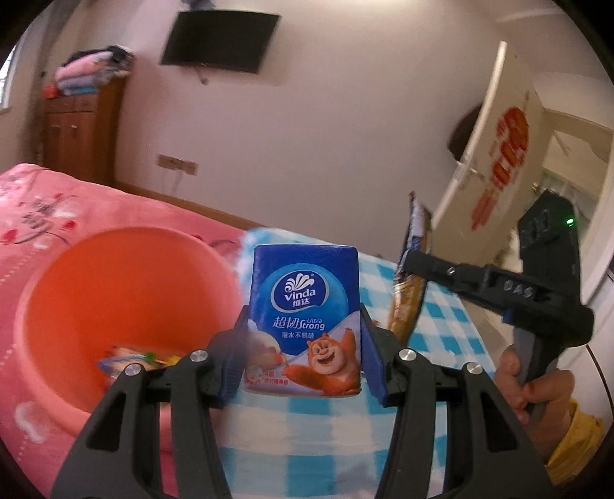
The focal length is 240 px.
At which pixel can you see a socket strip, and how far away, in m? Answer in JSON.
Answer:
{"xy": [178, 164], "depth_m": 1.407}

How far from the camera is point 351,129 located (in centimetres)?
126.4

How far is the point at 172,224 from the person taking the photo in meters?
0.599

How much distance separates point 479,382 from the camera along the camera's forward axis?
0.054 meters

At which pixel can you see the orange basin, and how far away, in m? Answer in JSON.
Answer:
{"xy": [127, 303], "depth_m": 0.222}

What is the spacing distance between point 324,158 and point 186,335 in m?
1.336

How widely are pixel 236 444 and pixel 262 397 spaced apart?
6.9cm

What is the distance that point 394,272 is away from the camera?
23.28 inches

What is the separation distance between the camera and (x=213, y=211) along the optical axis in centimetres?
158.6

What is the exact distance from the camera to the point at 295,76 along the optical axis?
3.622 feet

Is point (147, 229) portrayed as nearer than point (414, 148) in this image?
Yes

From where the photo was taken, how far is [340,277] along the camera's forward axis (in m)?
0.107

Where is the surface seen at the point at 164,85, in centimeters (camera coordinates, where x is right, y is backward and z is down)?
(-93.8, -109.0, -111.7)

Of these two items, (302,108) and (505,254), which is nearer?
(302,108)

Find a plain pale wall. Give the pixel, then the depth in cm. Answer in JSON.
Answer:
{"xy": [326, 127], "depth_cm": 126.7}

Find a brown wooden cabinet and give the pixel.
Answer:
(78, 134)

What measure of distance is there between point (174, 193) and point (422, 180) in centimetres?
176.2

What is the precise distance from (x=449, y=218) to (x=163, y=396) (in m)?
1.409

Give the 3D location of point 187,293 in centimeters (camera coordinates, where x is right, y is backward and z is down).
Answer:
(-13.4, -24.4, 5.0)

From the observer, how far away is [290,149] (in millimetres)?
1351

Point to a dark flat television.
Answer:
(219, 42)

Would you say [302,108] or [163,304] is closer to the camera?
[163,304]

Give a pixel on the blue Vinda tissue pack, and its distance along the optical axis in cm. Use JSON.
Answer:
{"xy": [304, 320], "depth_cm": 9.8}
